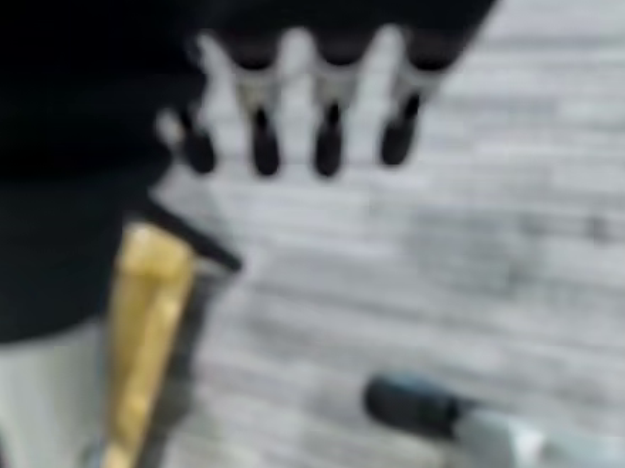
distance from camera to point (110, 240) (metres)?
Approx. 0.091 metres
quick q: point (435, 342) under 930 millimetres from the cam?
Yes
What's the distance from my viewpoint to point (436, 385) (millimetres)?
Approx. 562 millimetres
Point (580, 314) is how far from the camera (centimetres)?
Approx. 55.4 centimetres
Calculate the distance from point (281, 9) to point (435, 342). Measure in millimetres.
Approx. 553 millimetres
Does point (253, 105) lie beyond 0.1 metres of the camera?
Yes
